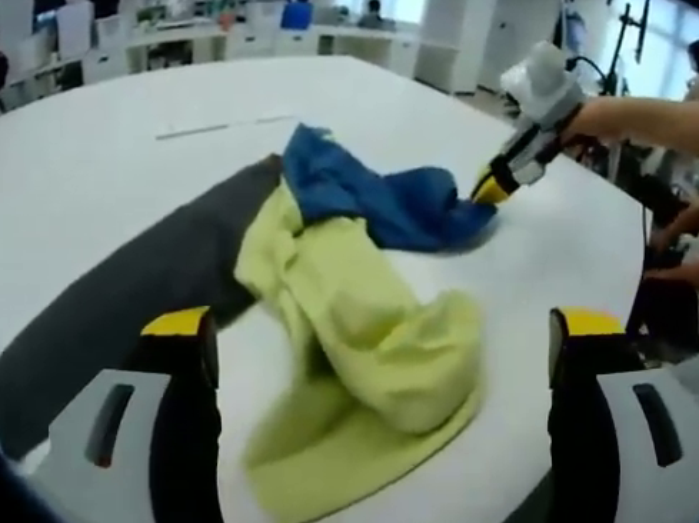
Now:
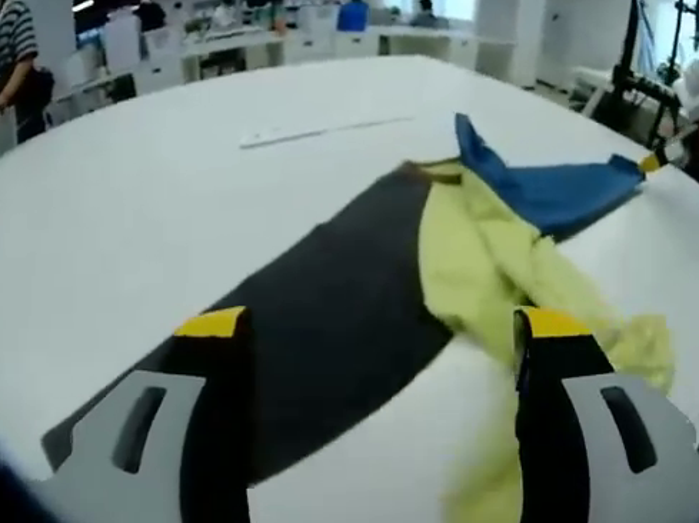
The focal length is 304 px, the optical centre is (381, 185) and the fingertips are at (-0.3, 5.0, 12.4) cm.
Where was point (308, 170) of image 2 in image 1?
[203, 159]
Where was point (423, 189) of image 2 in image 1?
[273, 178]
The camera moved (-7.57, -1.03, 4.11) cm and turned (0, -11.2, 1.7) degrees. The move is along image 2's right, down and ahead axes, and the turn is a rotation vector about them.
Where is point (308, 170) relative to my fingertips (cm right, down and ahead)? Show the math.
Same point in image 1: (203, 159)
Lens distortion: too large to triangulate
Depth by eye ≈ 34.3 cm
Right of the camera ≈ -8.5 cm
Down from the camera ≈ -1.7 cm
From the fingertips = (right, down, depth) - fingertips = (-8.5, -1.7, 34.3) - (-0.3, 5.0, 12.4) = (-8.2, -6.7, 21.9) cm
Would the fingertips close on that exact spot? no
